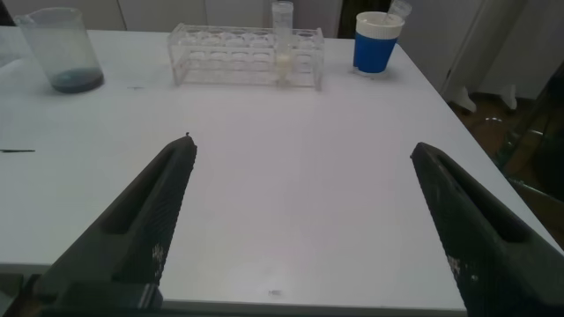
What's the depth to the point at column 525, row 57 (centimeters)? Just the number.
159.6
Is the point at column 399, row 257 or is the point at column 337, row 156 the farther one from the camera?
point at column 337, row 156
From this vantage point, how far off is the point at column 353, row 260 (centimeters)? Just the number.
24.2
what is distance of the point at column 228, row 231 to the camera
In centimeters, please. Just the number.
26.0
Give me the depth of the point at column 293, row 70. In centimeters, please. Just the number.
46.6
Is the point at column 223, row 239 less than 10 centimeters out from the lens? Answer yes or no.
no
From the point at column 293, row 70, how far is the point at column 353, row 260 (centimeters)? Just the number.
32.6
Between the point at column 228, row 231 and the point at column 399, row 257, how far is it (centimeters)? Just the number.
15.2
